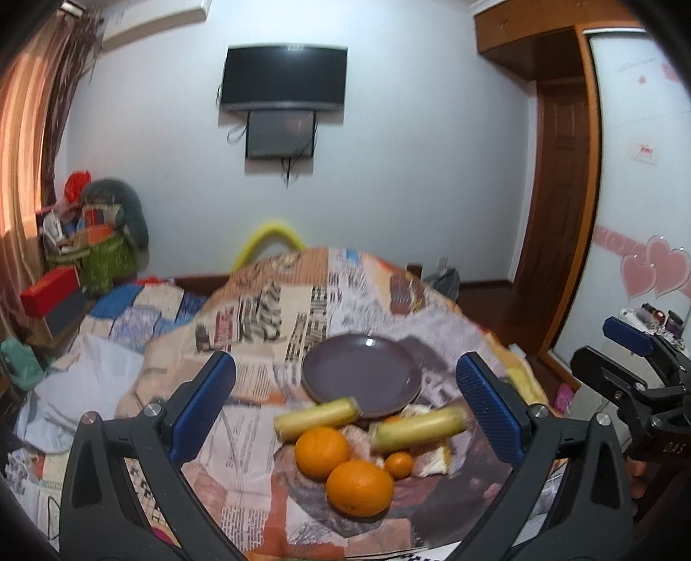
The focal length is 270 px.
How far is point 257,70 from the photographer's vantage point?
1121 millimetres

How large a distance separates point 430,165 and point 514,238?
116.5cm

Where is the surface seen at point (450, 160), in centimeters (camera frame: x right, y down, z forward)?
(75.0, -85.5, 168.5)

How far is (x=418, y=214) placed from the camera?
1.80m

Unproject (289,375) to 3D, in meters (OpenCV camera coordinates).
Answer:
(-0.091, 0.155, 0.400)

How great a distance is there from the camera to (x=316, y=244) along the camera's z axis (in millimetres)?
1713

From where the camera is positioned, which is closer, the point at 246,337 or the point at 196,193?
the point at 246,337

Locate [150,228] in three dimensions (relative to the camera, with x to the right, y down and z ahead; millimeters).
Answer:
(-1277, -323, 1364)

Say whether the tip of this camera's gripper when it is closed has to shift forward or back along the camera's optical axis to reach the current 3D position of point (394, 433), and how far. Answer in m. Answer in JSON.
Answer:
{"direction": "forward", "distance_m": 0.125}

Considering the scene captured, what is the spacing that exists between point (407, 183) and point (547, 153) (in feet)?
4.50

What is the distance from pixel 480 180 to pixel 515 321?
1138 millimetres

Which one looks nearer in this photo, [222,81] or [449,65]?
[222,81]

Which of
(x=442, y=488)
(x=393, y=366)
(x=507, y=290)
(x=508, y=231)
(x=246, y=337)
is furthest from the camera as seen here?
(x=507, y=290)

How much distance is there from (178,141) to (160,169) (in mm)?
208

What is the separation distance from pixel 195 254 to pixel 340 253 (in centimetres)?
114.1

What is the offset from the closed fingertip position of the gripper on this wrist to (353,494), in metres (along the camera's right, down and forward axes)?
(0.007, 0.159, 0.049)

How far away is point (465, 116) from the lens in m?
1.57

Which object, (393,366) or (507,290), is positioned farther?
(507,290)

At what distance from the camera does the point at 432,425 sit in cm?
25.4

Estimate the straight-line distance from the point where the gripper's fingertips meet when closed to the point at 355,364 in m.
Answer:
0.32

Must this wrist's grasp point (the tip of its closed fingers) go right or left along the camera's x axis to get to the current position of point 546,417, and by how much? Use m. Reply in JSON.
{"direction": "right", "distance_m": 0.065}

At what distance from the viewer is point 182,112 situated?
45.29 inches

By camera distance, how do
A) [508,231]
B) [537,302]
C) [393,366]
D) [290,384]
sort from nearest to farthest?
[290,384] < [393,366] < [537,302] < [508,231]

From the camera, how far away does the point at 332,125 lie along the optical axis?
4.686 ft

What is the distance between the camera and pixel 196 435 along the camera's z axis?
69mm

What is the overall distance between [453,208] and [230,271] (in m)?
1.65

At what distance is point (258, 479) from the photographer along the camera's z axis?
22.1 centimetres
